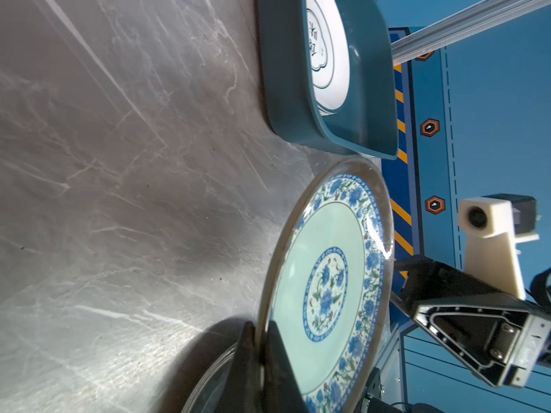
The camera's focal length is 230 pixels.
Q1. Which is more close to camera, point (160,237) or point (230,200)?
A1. point (160,237)

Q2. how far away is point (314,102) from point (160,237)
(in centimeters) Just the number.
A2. 17.3

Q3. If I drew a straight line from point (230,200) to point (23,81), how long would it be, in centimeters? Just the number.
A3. 15.5

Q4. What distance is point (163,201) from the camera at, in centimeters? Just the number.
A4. 17.4

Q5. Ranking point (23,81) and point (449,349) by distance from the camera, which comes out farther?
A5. point (449,349)

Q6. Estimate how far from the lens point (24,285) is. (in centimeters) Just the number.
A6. 11.4

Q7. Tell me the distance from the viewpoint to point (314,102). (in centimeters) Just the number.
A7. 21.6

